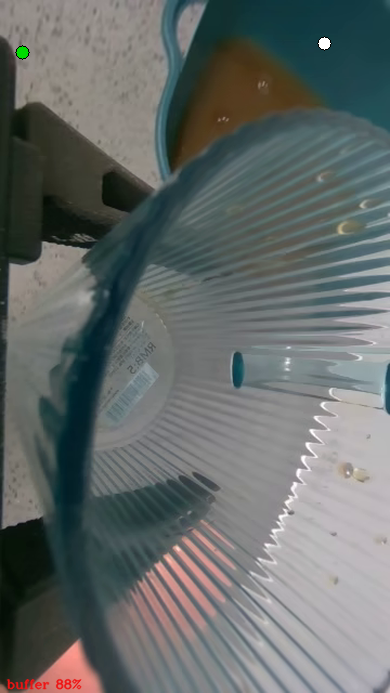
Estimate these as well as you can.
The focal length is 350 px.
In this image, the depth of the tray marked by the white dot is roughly 26cm.
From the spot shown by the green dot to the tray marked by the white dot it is 22cm.
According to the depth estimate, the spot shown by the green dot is 24cm from the camera.
